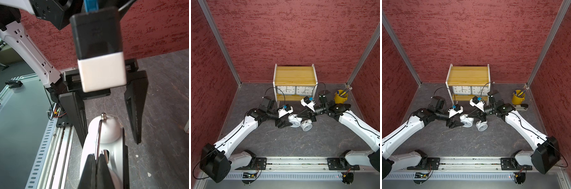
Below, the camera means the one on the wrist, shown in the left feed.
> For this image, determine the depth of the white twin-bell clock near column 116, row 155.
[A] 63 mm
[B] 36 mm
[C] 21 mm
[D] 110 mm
D
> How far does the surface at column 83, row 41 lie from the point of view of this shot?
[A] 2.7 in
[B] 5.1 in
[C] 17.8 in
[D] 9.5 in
A
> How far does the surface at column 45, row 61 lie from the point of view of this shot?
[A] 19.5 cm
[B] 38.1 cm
B
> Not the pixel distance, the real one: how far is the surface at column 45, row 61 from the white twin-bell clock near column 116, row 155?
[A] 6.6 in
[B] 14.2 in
B
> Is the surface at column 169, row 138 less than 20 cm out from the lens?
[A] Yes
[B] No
B
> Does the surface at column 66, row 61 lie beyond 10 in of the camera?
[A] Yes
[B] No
A
